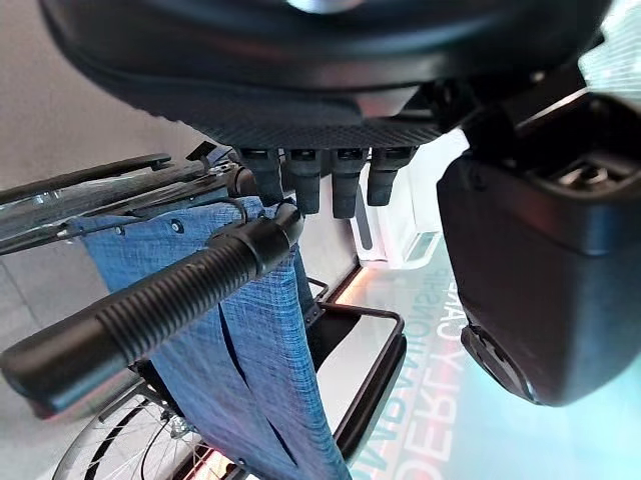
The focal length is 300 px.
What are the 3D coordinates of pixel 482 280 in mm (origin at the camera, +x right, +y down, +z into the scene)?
(37, 8, 75)

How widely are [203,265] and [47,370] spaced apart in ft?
0.189

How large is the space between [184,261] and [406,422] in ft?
3.235

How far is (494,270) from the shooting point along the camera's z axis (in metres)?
0.070

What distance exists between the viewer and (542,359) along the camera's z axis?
0.067 m

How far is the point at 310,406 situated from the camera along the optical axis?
285 mm

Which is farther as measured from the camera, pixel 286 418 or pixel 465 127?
pixel 286 418

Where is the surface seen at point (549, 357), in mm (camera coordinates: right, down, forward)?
(47, 23, 65)

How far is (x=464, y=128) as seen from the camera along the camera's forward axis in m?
0.062

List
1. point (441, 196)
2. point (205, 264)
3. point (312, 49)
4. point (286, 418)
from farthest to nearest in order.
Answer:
point (286, 418) > point (205, 264) > point (441, 196) > point (312, 49)

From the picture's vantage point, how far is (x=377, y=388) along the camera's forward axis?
550mm

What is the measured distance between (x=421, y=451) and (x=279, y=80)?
0.998 meters

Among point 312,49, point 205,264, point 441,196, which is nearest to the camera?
point 312,49

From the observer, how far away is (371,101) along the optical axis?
0.058m

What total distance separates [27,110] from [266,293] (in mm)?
730

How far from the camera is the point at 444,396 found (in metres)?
0.976

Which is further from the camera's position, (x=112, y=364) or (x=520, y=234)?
(x=112, y=364)

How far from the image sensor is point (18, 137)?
0.587 m

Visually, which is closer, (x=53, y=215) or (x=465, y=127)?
(x=465, y=127)

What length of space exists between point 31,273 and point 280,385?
0.667 meters

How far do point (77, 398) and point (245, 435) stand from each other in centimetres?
40.7

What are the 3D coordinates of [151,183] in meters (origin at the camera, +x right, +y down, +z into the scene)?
(-0.243, -0.089, 0.408)

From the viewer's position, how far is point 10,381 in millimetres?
80
